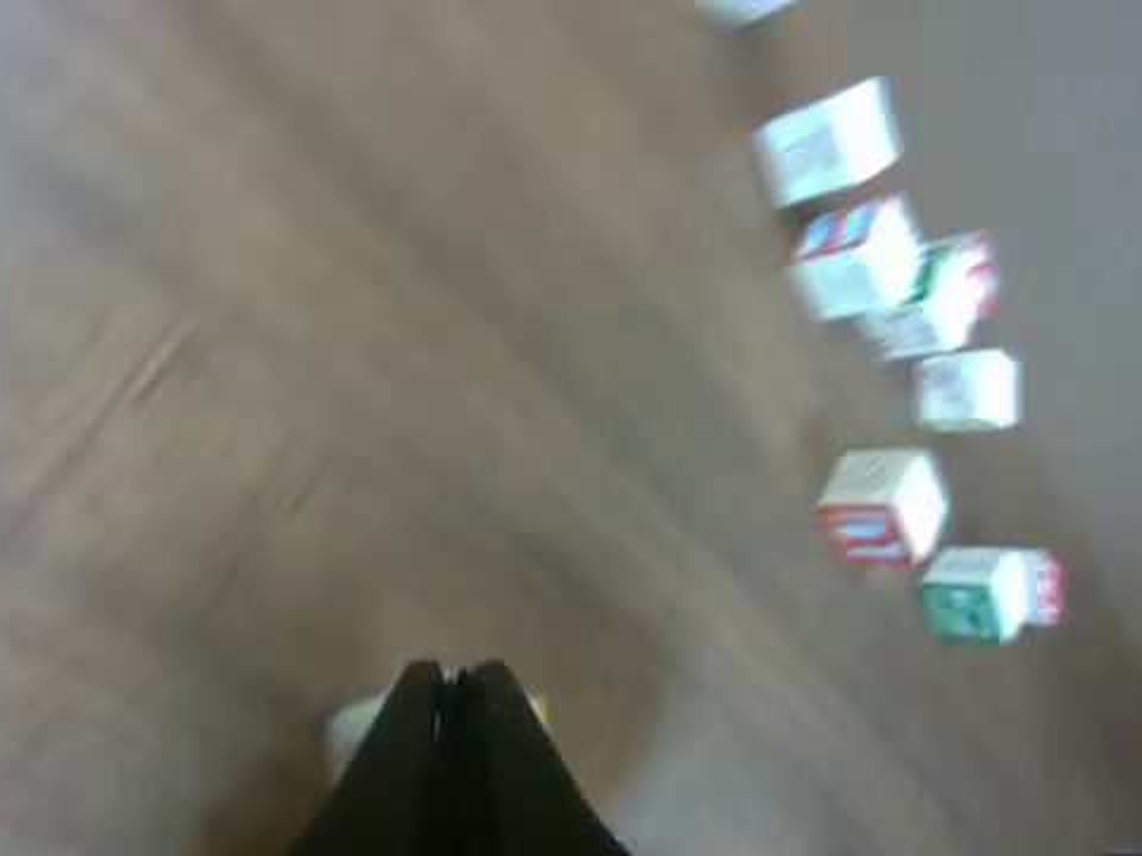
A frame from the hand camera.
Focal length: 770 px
Check whether the width of the baseball cube at (881,507) is under 22 mm.
(1) No
(2) Yes
=> (1)
What distance is the pale cube at (855,262) from the camera at?
(1) 271 mm
(2) 630 mm
(3) 177 mm
(4) 413 mm
=> (1)
What's the length of the vector from the pale cube at (855,262) to the baseball cube at (881,507)?
(1) 87 mm
(2) 183 mm
(3) 41 mm
(4) 19 mm
=> (1)
